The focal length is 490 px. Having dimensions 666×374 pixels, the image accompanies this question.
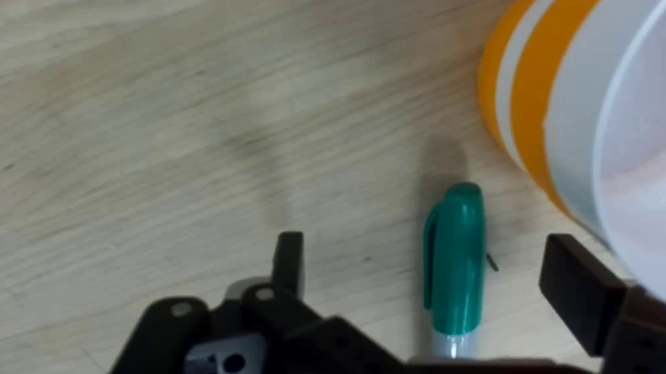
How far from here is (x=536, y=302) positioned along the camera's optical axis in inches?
7.25

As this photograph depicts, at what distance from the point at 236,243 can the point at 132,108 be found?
0.06m

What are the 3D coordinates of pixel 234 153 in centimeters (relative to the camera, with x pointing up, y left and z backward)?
(1.1, 3.3, -16.5)

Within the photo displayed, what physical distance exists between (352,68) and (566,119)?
0.266 ft

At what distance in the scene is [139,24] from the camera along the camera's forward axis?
5.99 inches

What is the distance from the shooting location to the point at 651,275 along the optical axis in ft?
0.30

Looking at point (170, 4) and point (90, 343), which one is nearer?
point (170, 4)

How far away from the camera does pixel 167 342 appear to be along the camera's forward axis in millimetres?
97

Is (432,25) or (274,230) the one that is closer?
(432,25)

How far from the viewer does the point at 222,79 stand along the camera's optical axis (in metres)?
0.16

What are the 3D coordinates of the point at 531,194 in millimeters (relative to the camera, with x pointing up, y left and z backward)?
(-3, -69, -170)

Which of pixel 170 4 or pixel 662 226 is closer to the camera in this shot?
pixel 662 226

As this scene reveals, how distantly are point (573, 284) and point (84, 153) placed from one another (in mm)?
161

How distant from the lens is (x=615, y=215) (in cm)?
13.1

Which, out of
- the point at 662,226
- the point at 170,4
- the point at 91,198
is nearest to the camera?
the point at 662,226

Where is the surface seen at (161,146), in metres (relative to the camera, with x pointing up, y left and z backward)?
(0.014, 0.058, -0.165)

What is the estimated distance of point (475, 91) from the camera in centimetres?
15.8

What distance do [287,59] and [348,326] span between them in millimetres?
92

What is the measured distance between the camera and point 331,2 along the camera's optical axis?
15.0 centimetres

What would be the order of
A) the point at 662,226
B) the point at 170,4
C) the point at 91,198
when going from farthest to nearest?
the point at 91,198, the point at 170,4, the point at 662,226

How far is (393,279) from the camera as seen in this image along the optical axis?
0.18 metres

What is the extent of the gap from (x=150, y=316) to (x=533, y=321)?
0.475ft

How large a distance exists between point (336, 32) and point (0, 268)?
14.9 centimetres
